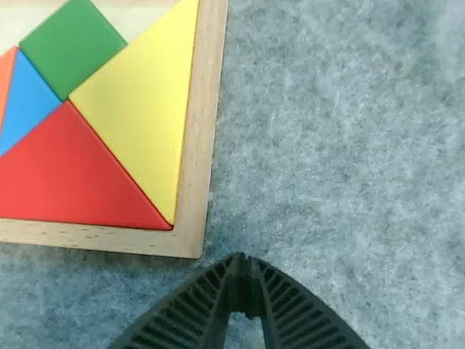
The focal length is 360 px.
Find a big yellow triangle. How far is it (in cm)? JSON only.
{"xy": [132, 101], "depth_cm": 14.2}
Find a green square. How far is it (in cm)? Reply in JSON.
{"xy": [73, 44], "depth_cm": 14.8}
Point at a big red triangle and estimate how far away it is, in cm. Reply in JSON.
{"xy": [60, 176], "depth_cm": 14.0}
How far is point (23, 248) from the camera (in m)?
0.148
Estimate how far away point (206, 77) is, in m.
0.144
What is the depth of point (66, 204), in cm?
13.8
